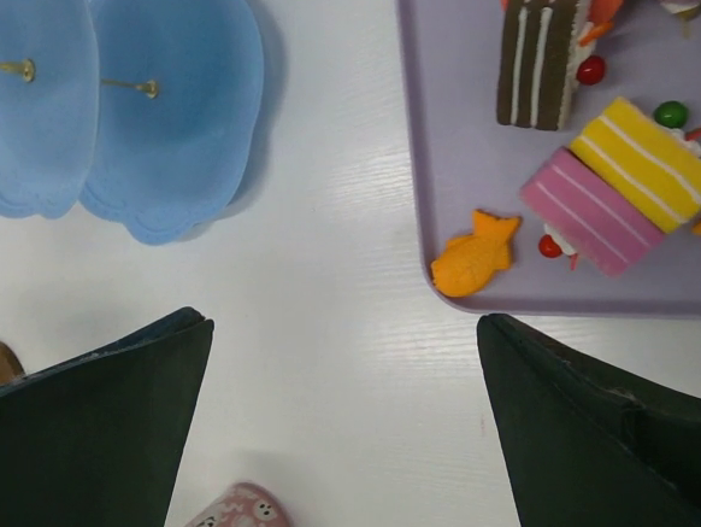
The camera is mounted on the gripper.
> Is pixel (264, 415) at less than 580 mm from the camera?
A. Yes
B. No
A
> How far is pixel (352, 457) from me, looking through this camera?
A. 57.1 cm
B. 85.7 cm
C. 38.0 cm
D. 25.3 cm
C
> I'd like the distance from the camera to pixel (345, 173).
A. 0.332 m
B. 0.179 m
A
